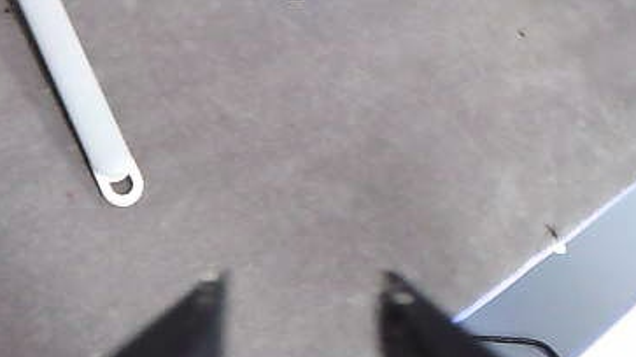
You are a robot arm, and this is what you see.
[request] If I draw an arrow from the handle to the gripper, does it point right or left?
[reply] right
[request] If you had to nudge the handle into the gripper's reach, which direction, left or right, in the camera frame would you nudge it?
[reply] right
